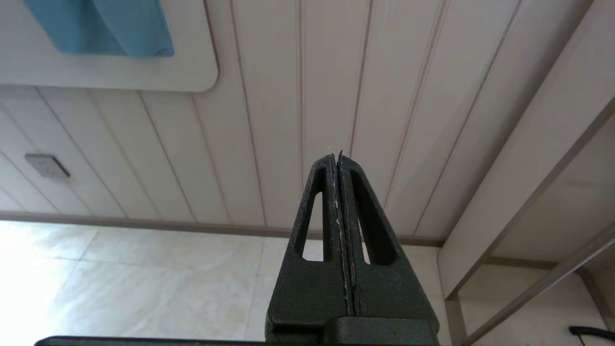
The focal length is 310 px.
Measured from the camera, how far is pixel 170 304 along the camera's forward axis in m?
0.950

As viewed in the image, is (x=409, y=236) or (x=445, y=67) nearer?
(x=445, y=67)

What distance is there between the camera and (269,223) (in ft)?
3.541

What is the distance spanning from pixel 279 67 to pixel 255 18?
106mm

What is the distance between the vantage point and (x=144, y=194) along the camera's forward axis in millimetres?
994

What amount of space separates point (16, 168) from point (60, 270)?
35.5 cm

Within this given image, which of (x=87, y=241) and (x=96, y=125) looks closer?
(x=96, y=125)

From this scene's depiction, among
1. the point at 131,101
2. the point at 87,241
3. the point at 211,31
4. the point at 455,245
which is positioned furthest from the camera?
the point at 87,241

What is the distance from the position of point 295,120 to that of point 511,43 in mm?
469

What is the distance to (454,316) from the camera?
3.069 ft

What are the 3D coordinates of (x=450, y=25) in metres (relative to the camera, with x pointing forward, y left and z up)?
(0.579, -0.267, 0.288)

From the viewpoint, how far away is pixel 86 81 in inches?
26.99

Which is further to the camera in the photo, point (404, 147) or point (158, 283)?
point (158, 283)

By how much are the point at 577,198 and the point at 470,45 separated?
0.519 metres

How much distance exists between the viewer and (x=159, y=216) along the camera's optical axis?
42.50 inches

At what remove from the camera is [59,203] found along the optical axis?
106.1 centimetres

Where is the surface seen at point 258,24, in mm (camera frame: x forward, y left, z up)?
(597, 94, 297)

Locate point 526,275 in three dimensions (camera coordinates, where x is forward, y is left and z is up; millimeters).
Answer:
(1016, -719, -316)

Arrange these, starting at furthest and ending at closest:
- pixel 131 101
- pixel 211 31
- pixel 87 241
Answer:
pixel 87 241 → pixel 131 101 → pixel 211 31

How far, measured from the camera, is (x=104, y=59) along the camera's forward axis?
2.115 feet

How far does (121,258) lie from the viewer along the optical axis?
1050 millimetres

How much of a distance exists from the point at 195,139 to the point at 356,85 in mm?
435

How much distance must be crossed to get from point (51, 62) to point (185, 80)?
0.922 feet
